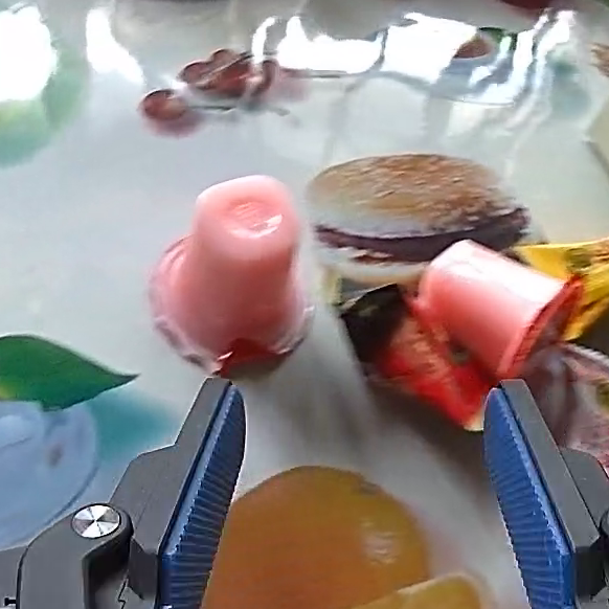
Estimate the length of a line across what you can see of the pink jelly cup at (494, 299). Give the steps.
Real size: about 3.0 cm
Opposite edges: (457, 341), (525, 265)
Size in pixels = sqrt((525 - 457)^2 + (341 - 265)^2) = 102 px
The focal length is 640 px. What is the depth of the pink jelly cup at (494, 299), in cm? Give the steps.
Depth = focal length * real size / size in pixels = 640 * 3.0 / 102 = 18.8 cm
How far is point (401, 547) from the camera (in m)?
0.159
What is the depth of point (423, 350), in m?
0.176
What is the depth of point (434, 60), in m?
0.305
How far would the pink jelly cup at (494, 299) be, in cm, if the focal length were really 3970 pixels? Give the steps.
Depth = focal length * real size / size in pixels = 3970 * 3.0 / 102 = 116.8 cm
